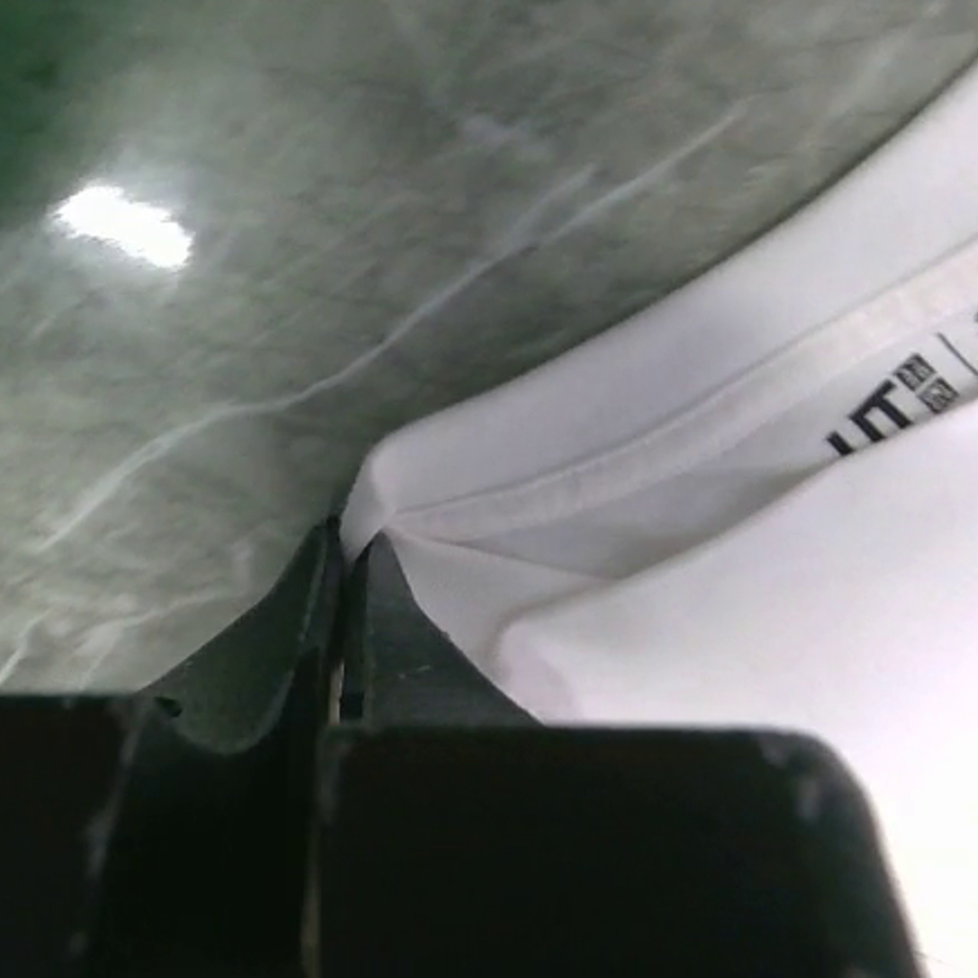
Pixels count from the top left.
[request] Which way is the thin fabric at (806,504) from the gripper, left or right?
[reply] right
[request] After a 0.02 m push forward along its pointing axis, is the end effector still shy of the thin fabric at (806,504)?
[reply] no
